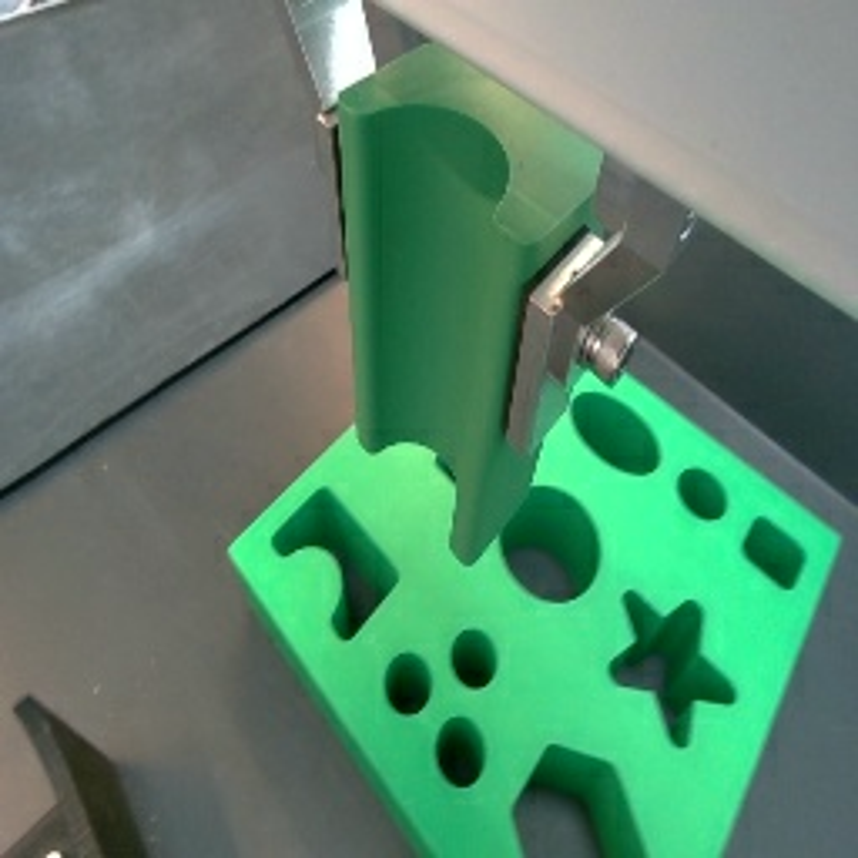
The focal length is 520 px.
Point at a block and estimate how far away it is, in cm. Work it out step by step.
Location: (682, 625)
Opposite edges: (263, 618), (809, 618)
Size in the image = 809 - 263 = 546 px
Physical size: about 26.8 cm
Depth = focal length * physical size / size in the image = 520 * 26.8 / 546 = 25.5 cm
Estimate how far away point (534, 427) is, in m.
0.130
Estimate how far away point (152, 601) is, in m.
0.309
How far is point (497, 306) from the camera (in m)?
0.117
